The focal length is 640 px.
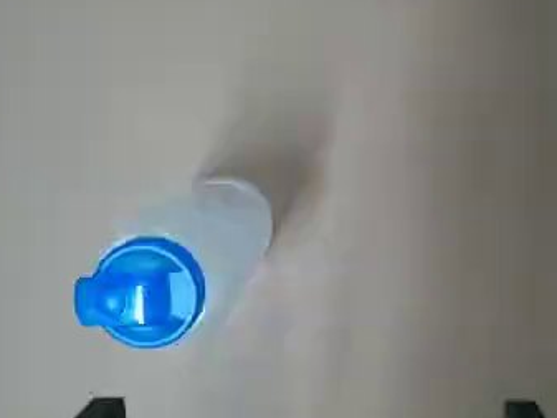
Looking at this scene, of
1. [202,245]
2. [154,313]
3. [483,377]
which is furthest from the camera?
[483,377]

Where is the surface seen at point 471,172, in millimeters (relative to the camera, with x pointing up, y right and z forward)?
(34, 179, 578)

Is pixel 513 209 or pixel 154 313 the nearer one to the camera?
pixel 154 313

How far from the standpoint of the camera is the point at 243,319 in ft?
2.029

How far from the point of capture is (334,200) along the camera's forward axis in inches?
23.39

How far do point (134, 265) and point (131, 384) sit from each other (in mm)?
310

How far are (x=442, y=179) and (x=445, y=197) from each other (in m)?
0.017

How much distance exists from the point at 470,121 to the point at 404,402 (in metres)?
0.277

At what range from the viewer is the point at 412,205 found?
0.587 metres

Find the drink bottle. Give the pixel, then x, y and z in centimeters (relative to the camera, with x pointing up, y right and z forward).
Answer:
(162,285), at (-4.2, -6.3, 36.6)

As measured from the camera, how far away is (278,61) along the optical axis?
58.2cm

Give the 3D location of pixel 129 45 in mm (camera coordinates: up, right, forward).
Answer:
(148, -132, 594)

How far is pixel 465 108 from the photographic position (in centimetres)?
57.0

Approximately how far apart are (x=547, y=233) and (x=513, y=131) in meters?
0.102

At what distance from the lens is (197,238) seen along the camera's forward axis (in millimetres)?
404

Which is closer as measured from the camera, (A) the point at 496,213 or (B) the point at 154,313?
(B) the point at 154,313

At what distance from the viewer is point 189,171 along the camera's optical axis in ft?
1.981

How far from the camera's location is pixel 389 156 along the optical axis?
0.583 m
